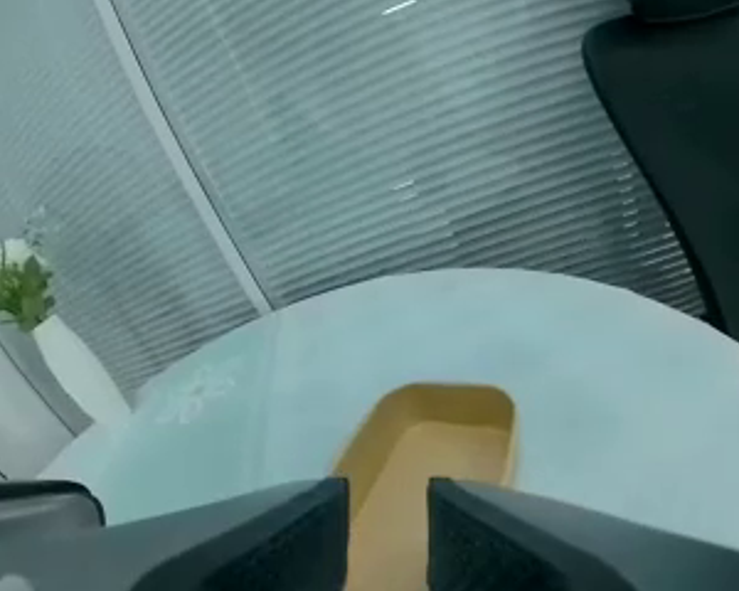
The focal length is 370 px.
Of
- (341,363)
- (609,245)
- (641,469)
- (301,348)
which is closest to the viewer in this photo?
(641,469)

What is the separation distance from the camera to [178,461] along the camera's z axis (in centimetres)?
40.1

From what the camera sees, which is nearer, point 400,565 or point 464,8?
point 400,565

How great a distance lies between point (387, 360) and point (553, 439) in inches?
8.29

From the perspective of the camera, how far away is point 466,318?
42.3 centimetres

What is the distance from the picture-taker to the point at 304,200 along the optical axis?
2.148ft

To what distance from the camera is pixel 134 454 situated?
455 mm

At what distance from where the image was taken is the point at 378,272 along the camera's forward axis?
70.1cm

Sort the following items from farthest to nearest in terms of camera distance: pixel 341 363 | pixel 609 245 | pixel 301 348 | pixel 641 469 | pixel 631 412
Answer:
pixel 609 245
pixel 301 348
pixel 341 363
pixel 631 412
pixel 641 469

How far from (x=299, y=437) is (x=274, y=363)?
0.18m

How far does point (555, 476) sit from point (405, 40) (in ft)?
1.96

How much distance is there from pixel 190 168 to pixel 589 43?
2.124 ft

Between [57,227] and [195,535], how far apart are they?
3.345 feet

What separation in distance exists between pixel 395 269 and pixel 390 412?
0.43 m

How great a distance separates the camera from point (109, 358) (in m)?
0.93

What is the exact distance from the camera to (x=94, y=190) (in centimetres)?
69.3

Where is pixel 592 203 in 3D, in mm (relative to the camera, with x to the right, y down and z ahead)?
(388, -162, 578)

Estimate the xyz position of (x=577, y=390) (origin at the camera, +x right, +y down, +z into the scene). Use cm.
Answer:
(16.4, 7.6, 26.5)

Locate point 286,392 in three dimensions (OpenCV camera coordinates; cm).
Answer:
(-10.1, 11.9, 44.3)

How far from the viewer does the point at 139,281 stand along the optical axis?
0.79m

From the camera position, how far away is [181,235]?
0.71 metres

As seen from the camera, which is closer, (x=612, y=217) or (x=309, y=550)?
(x=309, y=550)

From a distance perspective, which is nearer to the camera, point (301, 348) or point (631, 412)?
point (631, 412)
